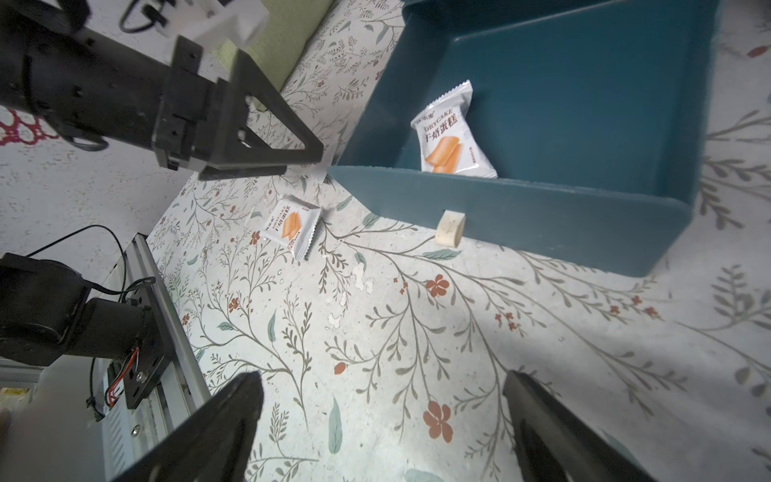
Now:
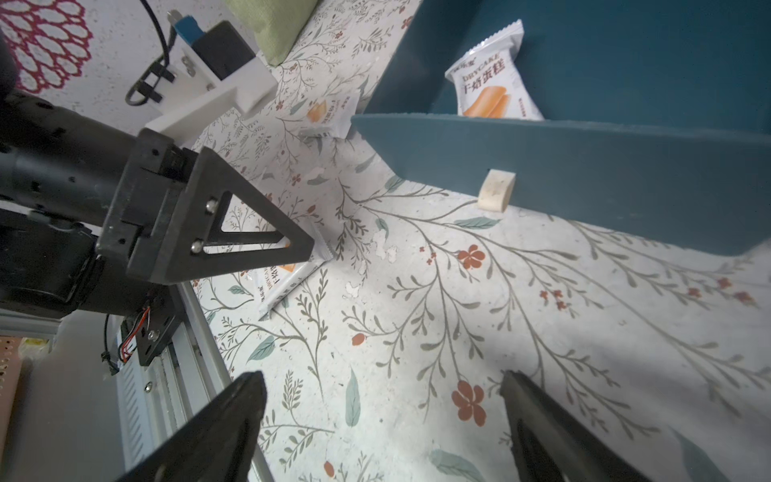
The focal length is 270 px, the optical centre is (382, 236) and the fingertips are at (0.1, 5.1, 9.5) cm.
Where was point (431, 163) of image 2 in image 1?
[400, 204]
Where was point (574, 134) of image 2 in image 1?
[513, 189]
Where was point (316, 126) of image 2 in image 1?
[300, 168]
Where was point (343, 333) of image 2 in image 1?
[326, 363]
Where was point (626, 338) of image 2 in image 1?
[564, 352]
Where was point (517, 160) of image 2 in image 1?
[468, 205]
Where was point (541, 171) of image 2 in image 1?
[488, 213]
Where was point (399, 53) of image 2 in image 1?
[371, 105]
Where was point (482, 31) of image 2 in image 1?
[441, 85]
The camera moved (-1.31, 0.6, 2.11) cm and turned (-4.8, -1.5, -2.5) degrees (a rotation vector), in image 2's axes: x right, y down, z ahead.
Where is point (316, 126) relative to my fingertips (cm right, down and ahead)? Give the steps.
In image 1: (300, 168)
Lens distortion: small, but non-square pixels can throw off triangulation
Depth ≈ 29.5 cm
Right of the camera ≈ -7.2 cm
Down from the camera ≈ -11.2 cm
Offset = (right, down, depth) - fingertips = (-7.2, -11.2, 29.5) - (0.1, 5.1, 9.5) = (-7.3, -16.3, 20.0) cm
Between the fingers? no
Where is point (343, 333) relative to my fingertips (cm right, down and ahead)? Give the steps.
In image 1: (326, 363)
Lens distortion: small
With the camera's turn undone = (326, 363) rotated by (4.8, 1.5, 2.5) degrees = (330, 334)
Parallax in x = 330 - 343 = -13 px
Pixels from centre = 330 - 382 = -52 px
Depth = (focal length * move right - pixels from centre * move ahead) / parallax = (270 * (-1.31) - (-52) * 2.11) / (-13) = (-353.7 - (-109.72)) / (-13) = -243.98 / (-13) = 18.8 cm
Right of the camera ≈ -2.7 cm
Down from the camera ≈ 6.3 cm
Offset = (right, down, depth) - fingertips = (-2.7, 6.3, 18.8) - (0.1, 5.1, 9.5) = (-2.8, 1.2, 9.3) cm
Between the fingers? no
